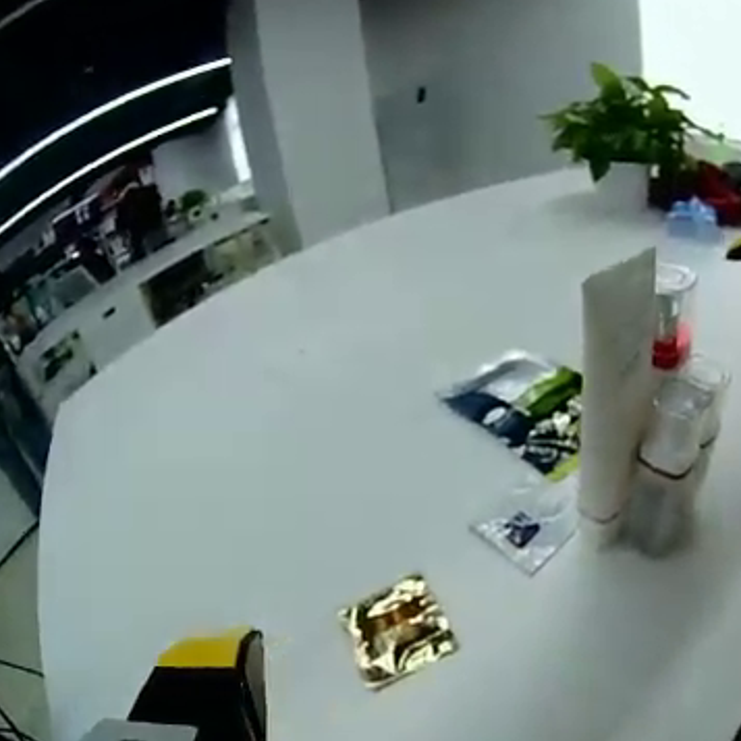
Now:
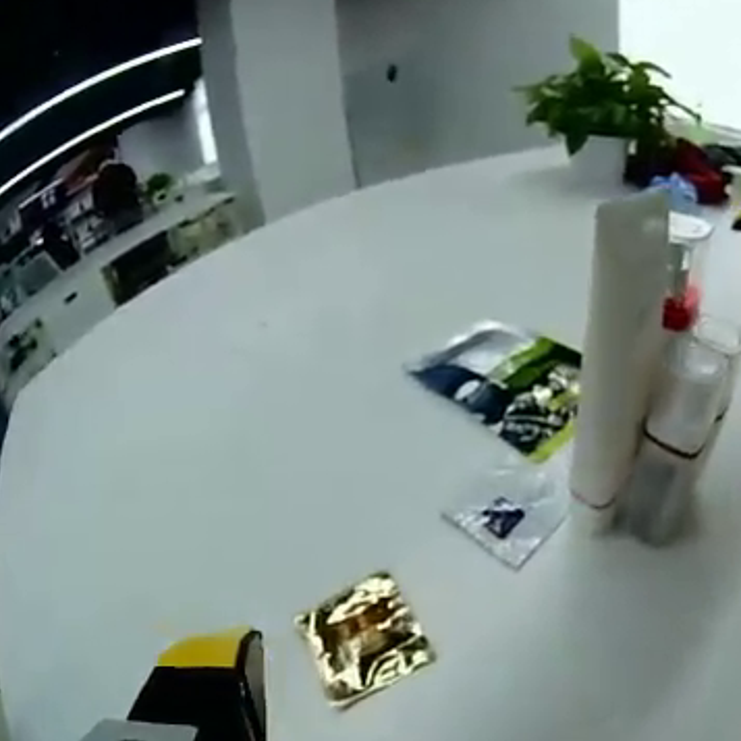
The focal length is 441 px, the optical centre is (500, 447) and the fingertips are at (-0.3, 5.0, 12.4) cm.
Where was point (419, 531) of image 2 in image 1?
[446, 541]
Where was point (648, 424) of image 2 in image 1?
[641, 451]
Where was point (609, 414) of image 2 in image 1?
[607, 444]
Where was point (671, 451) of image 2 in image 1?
[662, 474]
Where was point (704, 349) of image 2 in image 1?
[689, 387]
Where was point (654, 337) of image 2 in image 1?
[644, 378]
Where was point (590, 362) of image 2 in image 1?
[588, 401]
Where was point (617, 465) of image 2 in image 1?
[617, 487]
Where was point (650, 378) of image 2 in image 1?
[641, 413]
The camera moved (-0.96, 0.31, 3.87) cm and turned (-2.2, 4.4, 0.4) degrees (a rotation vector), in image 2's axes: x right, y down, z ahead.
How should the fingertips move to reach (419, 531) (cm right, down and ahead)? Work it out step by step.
Match in image 1: (446, 541)
Lens distortion: small
Corrected for the turn = (446, 541) rotated by (2.2, -4.4, -0.4) degrees = (412, 525)
Shift in x = 412 − 419 = -7 px, too small to triangulate
Depth ≈ 26.0 cm
Right of the camera ≈ -4.9 cm
Down from the camera ≈ 5.1 cm
From the fingertips = (right, down, depth) − fingertips = (-4.9, 5.1, 26.0) − (-0.3, 5.0, 12.4) = (-4.6, 0.1, 13.6) cm
Between the fingers? no
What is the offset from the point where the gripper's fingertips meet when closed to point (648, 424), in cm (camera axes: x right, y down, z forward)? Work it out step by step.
Match in image 1: (641, 451)
Lens distortion: small
Corrected for the turn = (641, 451) rotated by (2.2, -4.4, -0.4) degrees = (605, 433)
Shift in x = 605 − 648 = -43 px
Pixels from centre = 605 − 500 = 105 px
Depth = (focal length × move right − pixels from centre × move ahead) ÷ shift = (441 × (-0.96) − 105 × 3.87) ÷ (-43) = (-423.36 − 406.35) ÷ (-43) = -829.71 ÷ (-43) = 19.3 cm
Right of the camera ≈ 6.8 cm
Down from the camera ≈ -1.0 cm
From the fingertips = (right, down, depth) − fingertips = (6.8, -1.0, 19.3) − (-0.3, 5.0, 12.4) = (7.1, -6.0, 6.9) cm
Between the fingers? no
